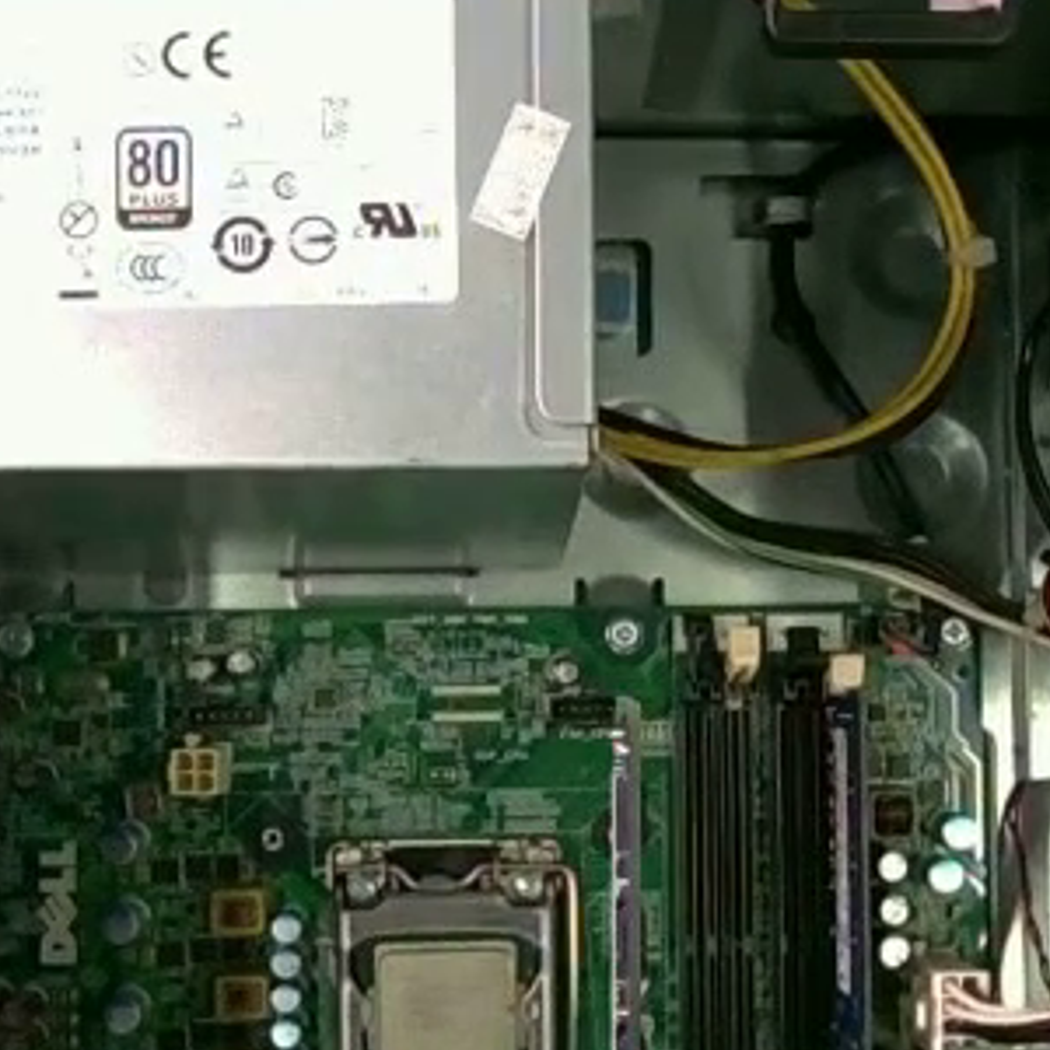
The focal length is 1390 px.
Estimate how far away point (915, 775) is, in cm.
30.5
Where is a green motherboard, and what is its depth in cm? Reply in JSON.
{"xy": [327, 908], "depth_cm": 30.1}
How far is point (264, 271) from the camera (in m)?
0.162
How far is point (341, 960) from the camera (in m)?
0.296
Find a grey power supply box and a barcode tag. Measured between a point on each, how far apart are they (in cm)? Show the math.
Grey power supply box: at (85, 187), depth ≈ 16.2 cm
Barcode tag: at (530, 152), depth ≈ 16.3 cm
Gap in the image plane ≈ 5.2 cm
Depth gap = 16.3 - 16.2 = 0.1 cm
Straight-line distance = sqrt(gap in the image plane^2 + depth gap^2) = sqrt(5.2^2 + 0.1^2) = 5.2 cm
